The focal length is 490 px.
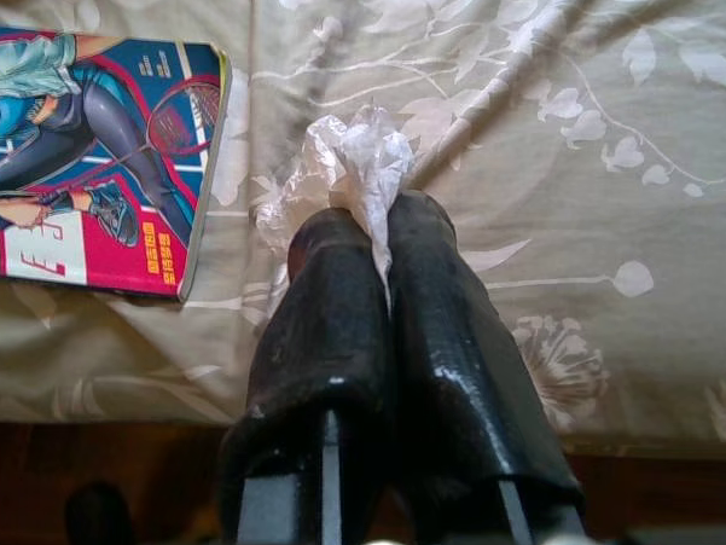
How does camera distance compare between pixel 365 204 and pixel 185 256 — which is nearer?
pixel 365 204

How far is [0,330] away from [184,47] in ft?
0.561

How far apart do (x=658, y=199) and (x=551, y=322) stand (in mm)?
92

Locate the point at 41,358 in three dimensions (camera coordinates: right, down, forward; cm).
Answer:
(-16.4, 4.4, 24.5)

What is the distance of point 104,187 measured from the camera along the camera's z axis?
0.238m

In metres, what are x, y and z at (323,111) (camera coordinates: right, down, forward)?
(-0.022, -0.088, 0.259)

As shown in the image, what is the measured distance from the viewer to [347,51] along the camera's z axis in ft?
0.870

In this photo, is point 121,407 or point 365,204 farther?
point 121,407

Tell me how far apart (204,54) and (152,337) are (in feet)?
0.484

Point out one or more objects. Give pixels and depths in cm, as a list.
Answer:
- book (92, 160): 24.0 cm

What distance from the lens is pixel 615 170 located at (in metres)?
0.261

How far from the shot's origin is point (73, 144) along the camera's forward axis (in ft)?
0.789

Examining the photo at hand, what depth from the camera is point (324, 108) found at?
0.852 ft

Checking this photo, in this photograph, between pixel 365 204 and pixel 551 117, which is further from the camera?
pixel 551 117

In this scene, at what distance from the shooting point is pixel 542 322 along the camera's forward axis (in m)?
0.249

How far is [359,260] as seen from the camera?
65 millimetres

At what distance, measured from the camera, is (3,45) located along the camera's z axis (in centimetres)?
24.7

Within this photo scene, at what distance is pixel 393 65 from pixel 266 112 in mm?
76
